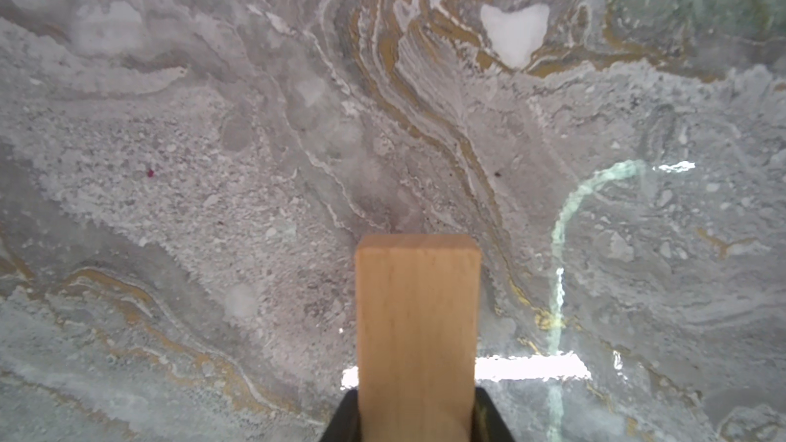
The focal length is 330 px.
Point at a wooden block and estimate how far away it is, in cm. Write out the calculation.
Position in the image: (415, 272)
Edges: (359, 375), (473, 375)
Size in pixels = 473 − 359 = 114 px
Physical size ≈ 2.8 cm
Depth = focal length × physical size / size in pixels = 330 × 2.8 / 114 = 8.1 cm
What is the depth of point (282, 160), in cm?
11.0
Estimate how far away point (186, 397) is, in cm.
12.4
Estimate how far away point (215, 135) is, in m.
0.109
